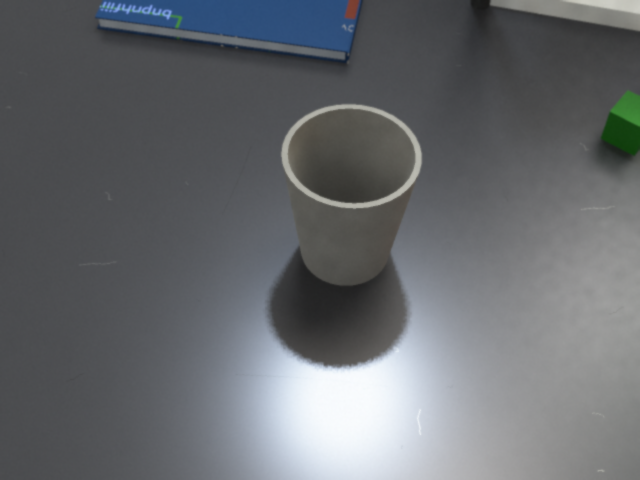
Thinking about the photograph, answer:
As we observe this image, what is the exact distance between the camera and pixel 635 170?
1.968ft

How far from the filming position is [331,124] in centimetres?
52.2

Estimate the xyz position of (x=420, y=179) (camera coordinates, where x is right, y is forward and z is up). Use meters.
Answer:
(0.058, 0.592, 0.035)

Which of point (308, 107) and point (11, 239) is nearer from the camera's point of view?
point (11, 239)

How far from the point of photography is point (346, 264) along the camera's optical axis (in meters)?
0.524

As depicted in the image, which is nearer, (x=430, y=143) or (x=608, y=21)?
(x=430, y=143)

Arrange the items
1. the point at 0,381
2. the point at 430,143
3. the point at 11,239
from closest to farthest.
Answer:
the point at 0,381
the point at 11,239
the point at 430,143

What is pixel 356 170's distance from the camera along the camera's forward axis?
54.5 centimetres

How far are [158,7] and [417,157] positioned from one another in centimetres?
25.1

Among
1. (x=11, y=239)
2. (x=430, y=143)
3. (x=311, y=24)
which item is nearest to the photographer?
(x=11, y=239)

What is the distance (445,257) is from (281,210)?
0.095 metres

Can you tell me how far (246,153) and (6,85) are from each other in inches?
6.28

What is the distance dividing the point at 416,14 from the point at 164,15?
166 mm

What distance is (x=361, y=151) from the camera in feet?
1.756

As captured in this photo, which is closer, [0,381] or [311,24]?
[0,381]

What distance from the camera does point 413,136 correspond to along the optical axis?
1.660 feet

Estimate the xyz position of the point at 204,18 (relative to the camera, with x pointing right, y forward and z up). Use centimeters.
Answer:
(-7.4, 65.8, 14.3)

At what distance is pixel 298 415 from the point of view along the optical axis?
49.7 centimetres

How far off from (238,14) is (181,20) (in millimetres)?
37

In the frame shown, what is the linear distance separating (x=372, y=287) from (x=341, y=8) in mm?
216

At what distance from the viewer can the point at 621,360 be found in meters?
0.520

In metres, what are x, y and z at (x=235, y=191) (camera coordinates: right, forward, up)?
(-0.048, 0.583, 0.028)

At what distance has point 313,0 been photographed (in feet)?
2.203
